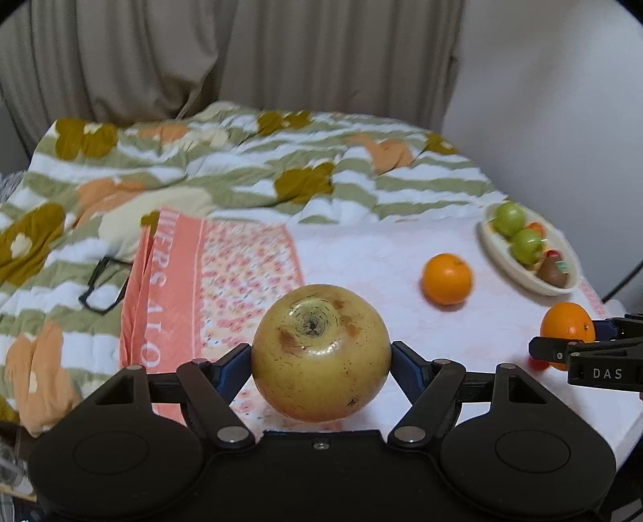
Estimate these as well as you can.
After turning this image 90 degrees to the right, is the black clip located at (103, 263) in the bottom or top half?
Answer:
top
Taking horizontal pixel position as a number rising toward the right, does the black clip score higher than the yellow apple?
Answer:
no
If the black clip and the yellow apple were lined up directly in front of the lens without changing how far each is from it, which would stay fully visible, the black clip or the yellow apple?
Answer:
the yellow apple
